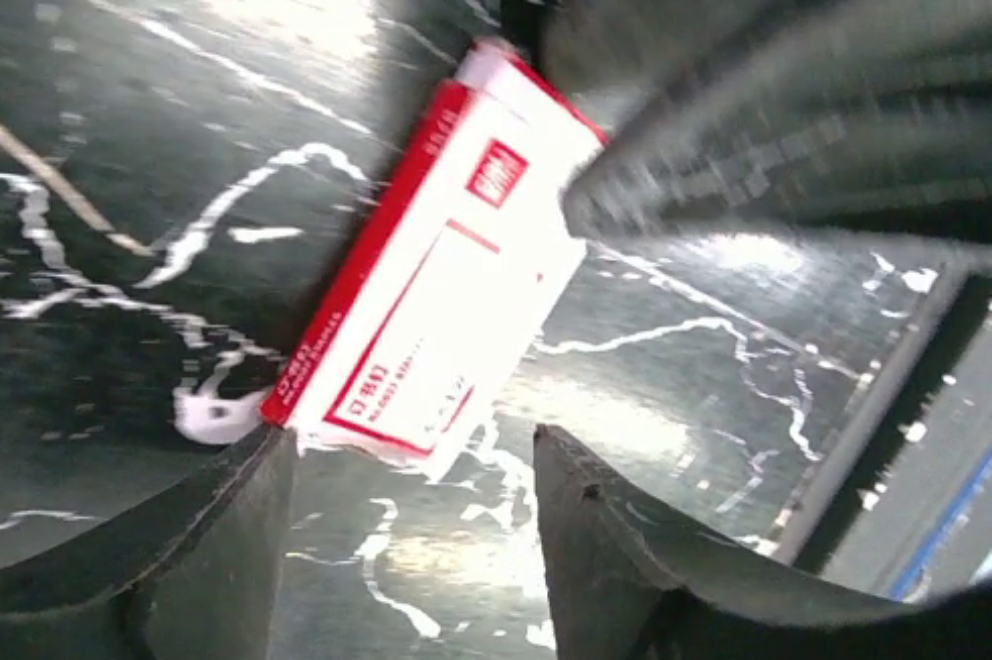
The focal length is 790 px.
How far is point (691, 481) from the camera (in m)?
0.222
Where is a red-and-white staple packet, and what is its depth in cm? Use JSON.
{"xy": [465, 255], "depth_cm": 13.9}
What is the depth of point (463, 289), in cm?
14.2
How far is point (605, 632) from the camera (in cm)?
9.9
